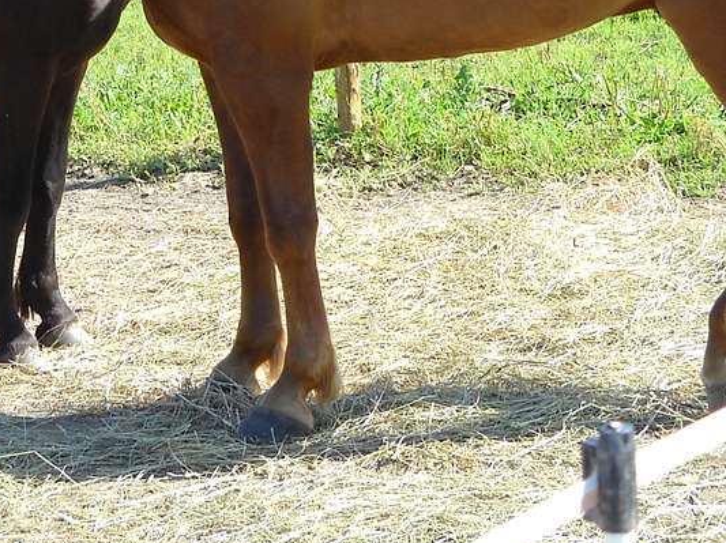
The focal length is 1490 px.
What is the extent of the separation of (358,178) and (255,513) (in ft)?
10.8

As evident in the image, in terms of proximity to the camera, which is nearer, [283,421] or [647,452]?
[647,452]

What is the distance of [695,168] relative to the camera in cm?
691

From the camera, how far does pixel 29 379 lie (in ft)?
16.2

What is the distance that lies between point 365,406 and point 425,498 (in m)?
0.71

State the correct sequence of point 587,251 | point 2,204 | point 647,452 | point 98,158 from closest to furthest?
point 647,452, point 2,204, point 587,251, point 98,158

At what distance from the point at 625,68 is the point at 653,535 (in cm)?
484

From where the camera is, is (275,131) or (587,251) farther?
(587,251)

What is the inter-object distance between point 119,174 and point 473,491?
12.2ft

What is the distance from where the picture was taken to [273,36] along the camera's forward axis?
412cm

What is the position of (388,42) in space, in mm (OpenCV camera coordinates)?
(75, -662, 4283)

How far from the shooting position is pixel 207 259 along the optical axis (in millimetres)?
6083

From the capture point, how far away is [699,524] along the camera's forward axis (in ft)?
12.4

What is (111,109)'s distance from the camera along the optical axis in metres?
7.87

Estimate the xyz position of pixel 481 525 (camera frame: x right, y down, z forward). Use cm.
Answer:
(29, 62, 380)

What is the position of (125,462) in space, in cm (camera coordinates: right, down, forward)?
(-68, 54, 429)

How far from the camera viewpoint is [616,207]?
21.3 feet

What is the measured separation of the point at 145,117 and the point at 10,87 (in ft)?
9.71

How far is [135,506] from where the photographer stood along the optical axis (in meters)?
3.96

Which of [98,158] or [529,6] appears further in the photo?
[98,158]

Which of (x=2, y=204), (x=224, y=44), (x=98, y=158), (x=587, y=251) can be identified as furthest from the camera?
(x=98, y=158)

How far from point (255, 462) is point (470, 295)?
154 cm

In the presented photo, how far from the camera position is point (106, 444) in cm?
441
